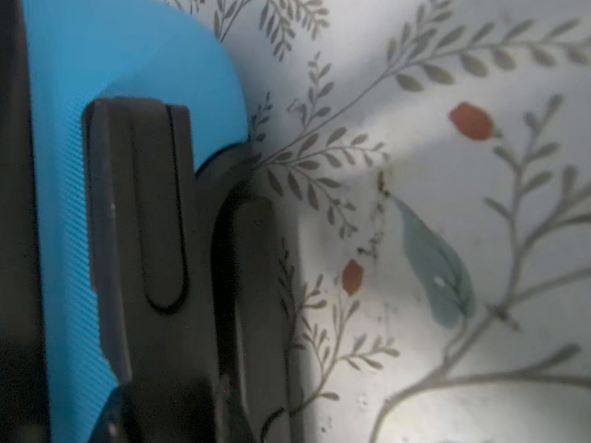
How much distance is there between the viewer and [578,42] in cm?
8.9

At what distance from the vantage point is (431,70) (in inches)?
4.17

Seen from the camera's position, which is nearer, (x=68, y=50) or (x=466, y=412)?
(x=68, y=50)

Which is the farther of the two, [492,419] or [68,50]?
[492,419]

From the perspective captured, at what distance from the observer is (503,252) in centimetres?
10.2

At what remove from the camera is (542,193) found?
96mm

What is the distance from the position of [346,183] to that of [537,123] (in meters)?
0.05

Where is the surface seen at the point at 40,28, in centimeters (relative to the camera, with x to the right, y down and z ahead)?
(-5.7, -4.1, 7.4)

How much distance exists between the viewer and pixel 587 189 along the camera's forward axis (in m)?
0.09

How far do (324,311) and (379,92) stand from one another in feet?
0.22

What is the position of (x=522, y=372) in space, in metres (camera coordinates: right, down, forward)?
(0.044, 0.029, 0.103)

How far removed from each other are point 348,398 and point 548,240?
0.07 metres

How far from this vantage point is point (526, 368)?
10.3 centimetres

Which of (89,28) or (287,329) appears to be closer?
(89,28)

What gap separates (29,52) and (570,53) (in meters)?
0.11

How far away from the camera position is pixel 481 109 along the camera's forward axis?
10.1 centimetres

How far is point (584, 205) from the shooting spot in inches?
3.65
